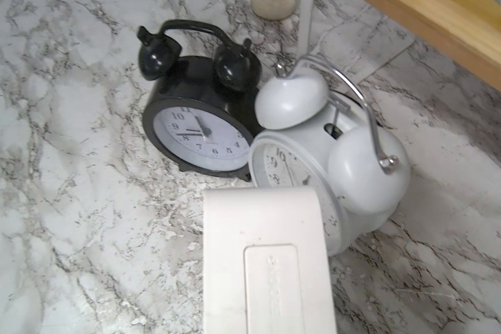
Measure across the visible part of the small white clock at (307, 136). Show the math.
Actual size: about 10.8 cm
Edge pixels: (259, 91), (390, 214)
Apparent size = sqrt((390 - 259)^2 + (214 - 91)^2) = 180 px
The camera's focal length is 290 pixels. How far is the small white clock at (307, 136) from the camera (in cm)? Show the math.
Distance = focal length * actual size / apparent size = 290 * 10.8 / 180 = 17.4 cm
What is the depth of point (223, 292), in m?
0.090
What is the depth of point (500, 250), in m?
0.271
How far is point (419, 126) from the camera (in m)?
0.330
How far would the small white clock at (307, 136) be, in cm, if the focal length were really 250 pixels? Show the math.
Distance = focal length * actual size / apparent size = 250 * 10.8 / 180 = 15.0 cm
